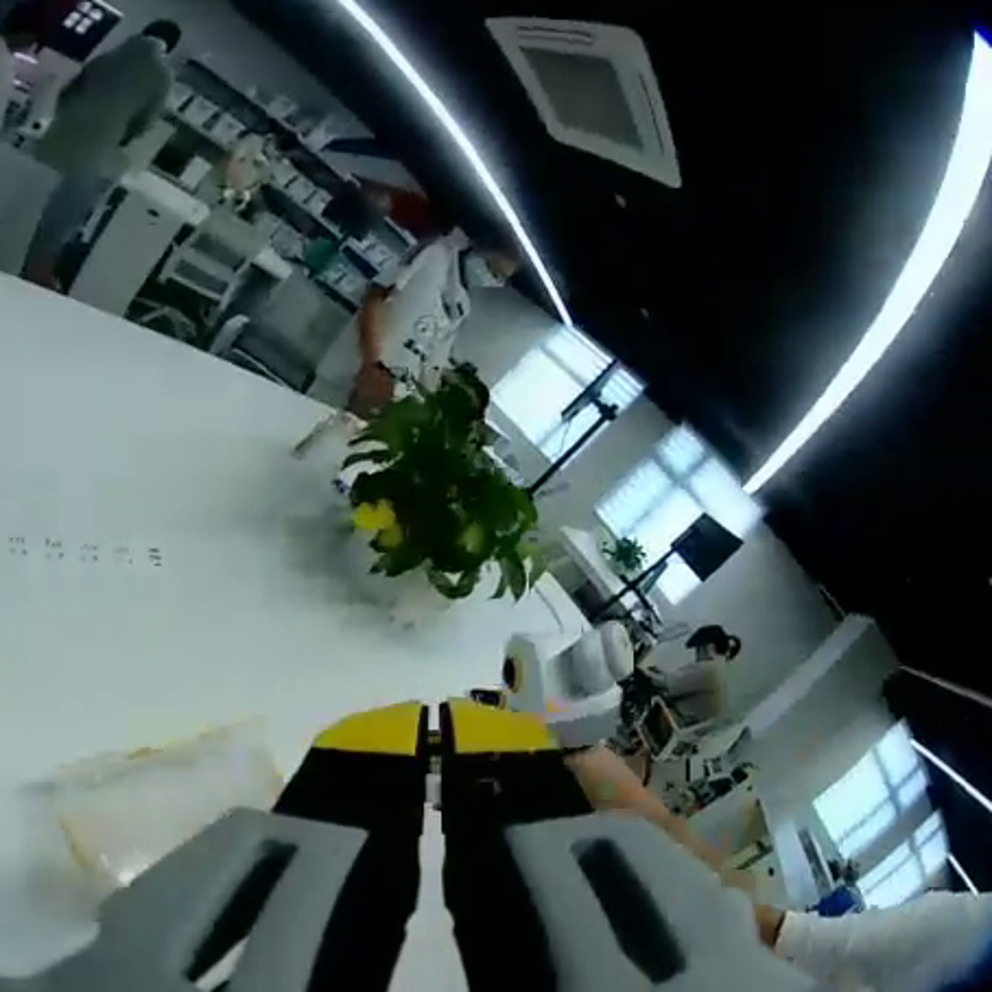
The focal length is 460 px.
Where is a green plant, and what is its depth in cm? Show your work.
Location: (444, 510)
Edge pixels: (398, 403), (473, 587)
Size in the image = √((473 - 398)² + (587 - 403)²) = 199 px
Physical size ≈ 29.4 cm
Distance = focal length · physical size / size in the image = 460 · 29.4 / 199 = 68.0 cm
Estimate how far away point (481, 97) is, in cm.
261.6
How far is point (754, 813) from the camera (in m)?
1.739
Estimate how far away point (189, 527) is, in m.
0.529
